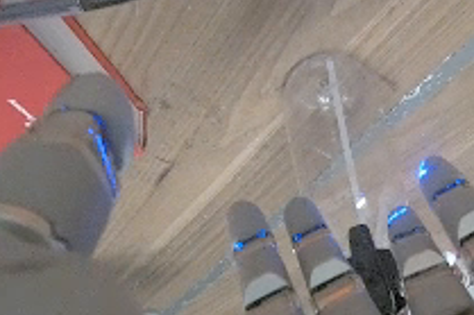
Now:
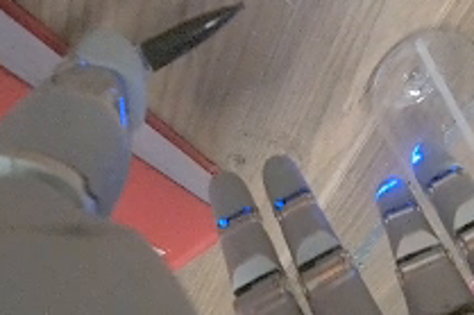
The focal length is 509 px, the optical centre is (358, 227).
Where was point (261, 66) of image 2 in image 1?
[192, 36]
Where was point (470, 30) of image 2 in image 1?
[377, 65]
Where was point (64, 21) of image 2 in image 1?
out of view
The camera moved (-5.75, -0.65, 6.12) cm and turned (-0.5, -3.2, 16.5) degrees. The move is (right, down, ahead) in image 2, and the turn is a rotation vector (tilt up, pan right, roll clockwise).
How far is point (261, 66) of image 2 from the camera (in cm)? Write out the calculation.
Same point in image 1: (192, 36)
Lens distortion: small, but non-square pixels can throw off triangulation
Depth ≈ 22.4 cm
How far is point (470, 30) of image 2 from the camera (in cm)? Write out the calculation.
Same point in image 1: (377, 65)
Lens distortion: small, but non-square pixels can throw off triangulation
Depth ≈ 27.1 cm
